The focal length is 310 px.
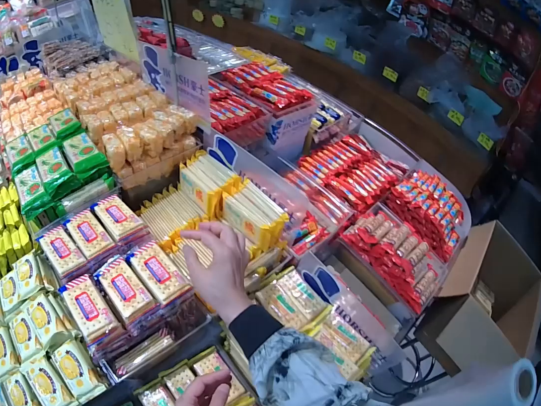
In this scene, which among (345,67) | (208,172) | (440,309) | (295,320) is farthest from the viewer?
(345,67)

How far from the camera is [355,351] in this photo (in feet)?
1.669

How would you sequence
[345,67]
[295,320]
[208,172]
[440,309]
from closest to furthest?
[295,320], [208,172], [440,309], [345,67]

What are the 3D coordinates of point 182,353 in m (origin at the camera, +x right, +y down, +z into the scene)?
(-0.172, 0.314, 0.565)

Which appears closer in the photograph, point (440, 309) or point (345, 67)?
point (440, 309)

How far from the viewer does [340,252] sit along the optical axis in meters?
0.842

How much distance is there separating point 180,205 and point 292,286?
0.943ft

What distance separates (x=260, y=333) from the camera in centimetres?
35.6

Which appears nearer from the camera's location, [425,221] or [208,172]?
[208,172]

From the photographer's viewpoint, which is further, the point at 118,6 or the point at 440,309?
the point at 440,309

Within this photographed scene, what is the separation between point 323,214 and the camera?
781 mm

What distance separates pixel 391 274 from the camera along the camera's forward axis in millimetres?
710

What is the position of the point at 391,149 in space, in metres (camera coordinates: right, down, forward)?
(0.512, -0.226, 1.200)

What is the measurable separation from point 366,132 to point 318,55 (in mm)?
1249

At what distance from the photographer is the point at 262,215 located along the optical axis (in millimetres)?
573

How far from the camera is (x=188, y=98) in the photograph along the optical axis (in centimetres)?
62.8

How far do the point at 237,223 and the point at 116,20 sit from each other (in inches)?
24.89

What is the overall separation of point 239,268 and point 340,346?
0.275 m

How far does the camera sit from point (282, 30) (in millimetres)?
2208

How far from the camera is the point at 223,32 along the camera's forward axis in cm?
263.6

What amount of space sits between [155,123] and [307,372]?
1.767ft

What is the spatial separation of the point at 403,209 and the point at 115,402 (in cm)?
93.7

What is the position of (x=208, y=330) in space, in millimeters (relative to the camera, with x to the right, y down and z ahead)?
(-122, 265, 586)
